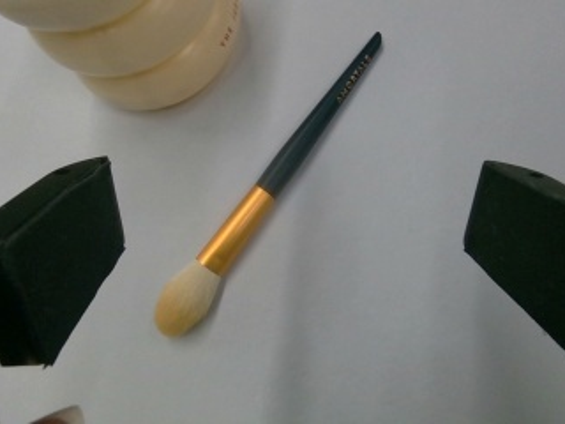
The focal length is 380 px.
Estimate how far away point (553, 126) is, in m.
0.174
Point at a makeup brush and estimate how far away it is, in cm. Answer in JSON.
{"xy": [188, 295], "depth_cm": 17.6}
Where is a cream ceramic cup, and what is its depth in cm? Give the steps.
Pixel: (158, 87)
Edges: (110, 101), (239, 28)
Size in the image = sqrt((239 - 110)^2 + (101 - 28)^2) = 148 px
Real size: about 8.2 cm
Distance from the camera = focal length * real size / size in the image = 380 * 8.2 / 148 = 21.1 cm
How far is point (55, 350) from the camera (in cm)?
6.9
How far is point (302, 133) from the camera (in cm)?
19.3
